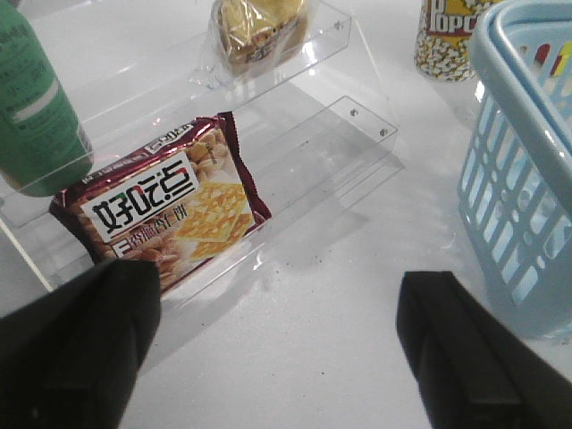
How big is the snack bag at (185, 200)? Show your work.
True span: about 13.6 cm
Edge pixels: (89, 253), (245, 168)
Span in pixels = sqrt((245 - 89)^2 + (253 - 168)^2) = 178 px
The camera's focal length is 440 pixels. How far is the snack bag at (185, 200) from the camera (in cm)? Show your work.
Depth = focal length * true span / span in pixels = 440 * 13.6 / 178 = 33.6 cm
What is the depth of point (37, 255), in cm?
41.1
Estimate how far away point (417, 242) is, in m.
0.409
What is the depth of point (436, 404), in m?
0.083
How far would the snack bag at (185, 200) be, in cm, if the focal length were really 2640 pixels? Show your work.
Depth = focal length * true span / span in pixels = 2640 * 13.6 / 178 = 201.7 cm
